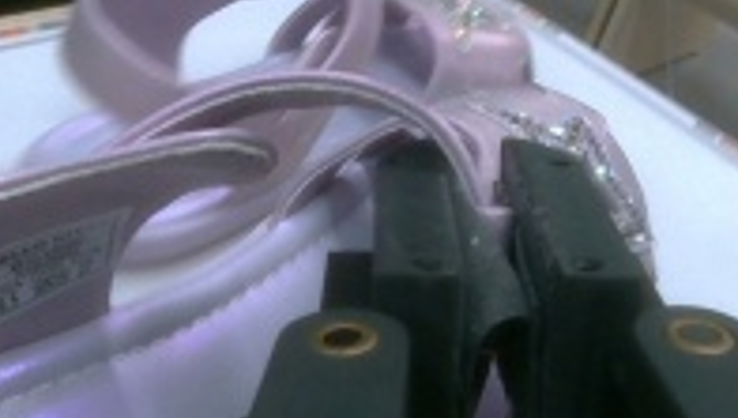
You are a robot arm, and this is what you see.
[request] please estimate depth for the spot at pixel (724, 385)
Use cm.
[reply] 6.6
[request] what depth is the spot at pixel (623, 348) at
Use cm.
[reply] 7.6
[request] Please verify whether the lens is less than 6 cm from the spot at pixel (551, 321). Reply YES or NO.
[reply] NO
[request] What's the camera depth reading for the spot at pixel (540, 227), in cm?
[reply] 9.1
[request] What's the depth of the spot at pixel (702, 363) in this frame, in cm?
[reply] 7.0
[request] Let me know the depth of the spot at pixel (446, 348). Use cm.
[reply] 8.1
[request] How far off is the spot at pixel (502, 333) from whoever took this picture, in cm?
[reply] 8.8
